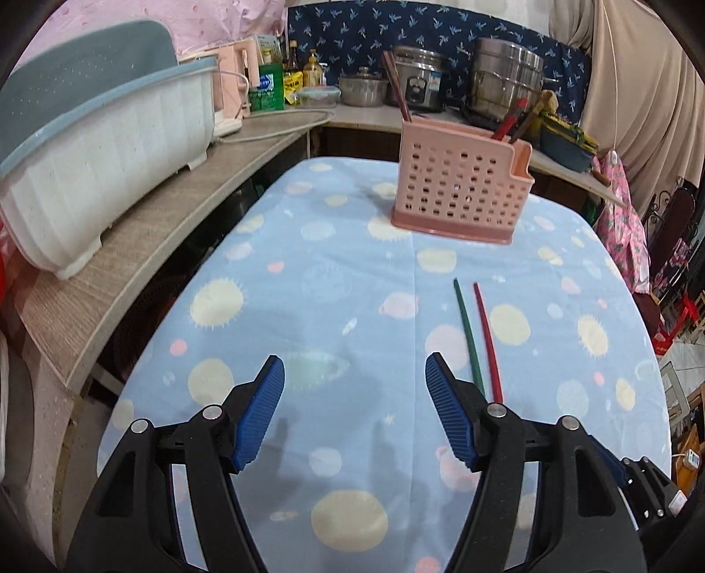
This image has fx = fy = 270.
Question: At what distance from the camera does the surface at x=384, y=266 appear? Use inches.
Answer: 12.1 in

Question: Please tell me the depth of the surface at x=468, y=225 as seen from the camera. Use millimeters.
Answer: 339 mm

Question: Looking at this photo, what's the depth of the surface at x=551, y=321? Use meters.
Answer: 0.255 m

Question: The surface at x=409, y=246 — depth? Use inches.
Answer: 13.1 in

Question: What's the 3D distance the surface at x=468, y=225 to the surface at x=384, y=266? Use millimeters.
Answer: 139 mm

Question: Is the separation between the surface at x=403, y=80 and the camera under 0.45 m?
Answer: No

